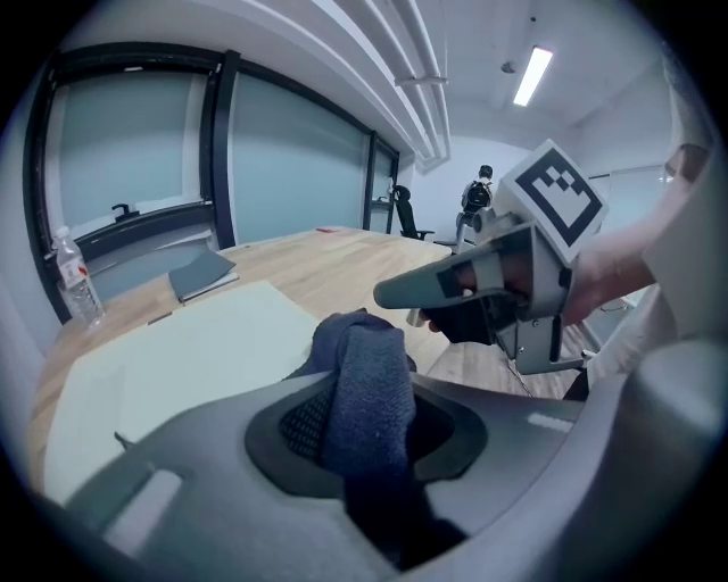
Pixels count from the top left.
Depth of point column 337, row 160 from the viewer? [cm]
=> about 142.3 cm
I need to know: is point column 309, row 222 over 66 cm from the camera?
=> yes
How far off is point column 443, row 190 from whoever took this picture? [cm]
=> about 298.6 cm
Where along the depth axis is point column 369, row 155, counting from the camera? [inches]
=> about 69.8 in
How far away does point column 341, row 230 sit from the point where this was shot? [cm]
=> about 98.8 cm
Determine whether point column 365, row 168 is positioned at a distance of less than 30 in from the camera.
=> no
